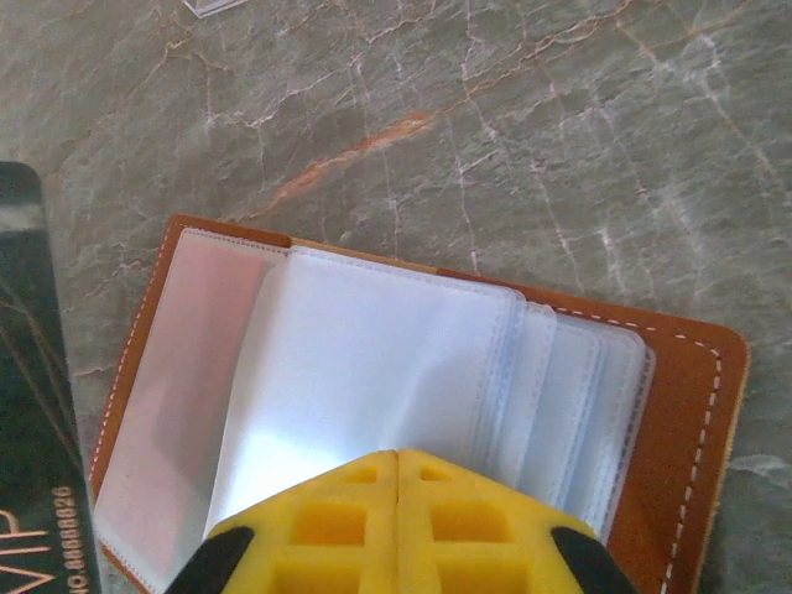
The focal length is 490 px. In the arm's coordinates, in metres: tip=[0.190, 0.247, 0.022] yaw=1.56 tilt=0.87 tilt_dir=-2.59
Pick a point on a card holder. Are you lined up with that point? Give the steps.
Card holder: pixel (675, 410)
Going straight down, the gripper lands at: (427, 470)
Gap right in the picture ≈ 0.048 m
Gap up in the picture ≈ 0.012 m
Picture right, in the arm's axes = (cos(yaw), sin(yaw)) = (cos(1.56), sin(1.56)) = (0.011, 1.000)
Picture up, in the arm's axes = (-sin(yaw), cos(yaw)) = (-1.000, 0.011)
Move = gap right × picture right + gap up × picture up = 0.048 × (0.011, 1.000) + 0.012 × (-1.000, 0.011) = (-0.011, 0.048) m
Goal = tip + move = (0.190, 0.247) + (-0.011, 0.048) = (0.179, 0.295) m
Length of the move = √((-0.011)² + 0.048²) = 0.049 m
Lined up (within 0.02 m)? 0.049 ≥ 0.02, so no
